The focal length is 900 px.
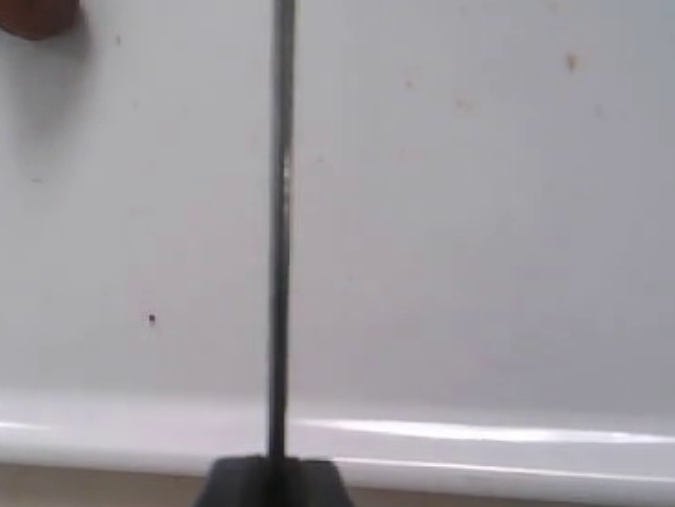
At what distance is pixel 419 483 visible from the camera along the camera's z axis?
22.8 cm

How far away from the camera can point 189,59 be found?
24.6cm

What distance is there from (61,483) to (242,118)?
0.115 m

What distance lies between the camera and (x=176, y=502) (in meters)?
0.245

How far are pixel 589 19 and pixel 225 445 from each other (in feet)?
0.461

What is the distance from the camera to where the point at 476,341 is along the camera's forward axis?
0.231 metres

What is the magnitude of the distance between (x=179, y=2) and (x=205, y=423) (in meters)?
0.114

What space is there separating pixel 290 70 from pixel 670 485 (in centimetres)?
13.7

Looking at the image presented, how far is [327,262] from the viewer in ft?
0.782

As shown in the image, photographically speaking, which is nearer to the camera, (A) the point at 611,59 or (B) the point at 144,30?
(A) the point at 611,59

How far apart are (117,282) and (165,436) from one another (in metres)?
0.044

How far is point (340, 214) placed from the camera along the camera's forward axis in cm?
23.8

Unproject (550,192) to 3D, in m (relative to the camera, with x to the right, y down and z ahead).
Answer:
(0.052, -0.015, 0.228)

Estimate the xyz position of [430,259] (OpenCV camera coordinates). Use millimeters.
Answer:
(24, 1, 233)

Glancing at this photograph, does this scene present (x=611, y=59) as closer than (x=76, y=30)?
Yes

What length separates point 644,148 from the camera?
0.735 ft

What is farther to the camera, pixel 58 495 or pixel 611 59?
pixel 58 495

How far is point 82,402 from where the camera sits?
0.250 metres

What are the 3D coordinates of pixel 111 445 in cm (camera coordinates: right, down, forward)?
(-6.2, 5.3, 24.3)

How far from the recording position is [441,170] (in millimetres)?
233

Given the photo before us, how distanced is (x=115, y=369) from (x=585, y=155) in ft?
0.446
